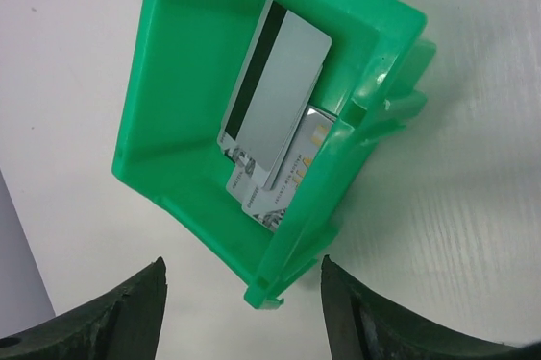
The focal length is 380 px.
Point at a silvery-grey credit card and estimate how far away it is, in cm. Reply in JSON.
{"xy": [288, 50], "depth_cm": 20.9}
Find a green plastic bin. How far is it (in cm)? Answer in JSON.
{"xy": [194, 33], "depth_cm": 19.2}
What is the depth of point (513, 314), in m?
0.190
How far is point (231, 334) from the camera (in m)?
0.329
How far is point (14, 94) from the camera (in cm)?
43.0
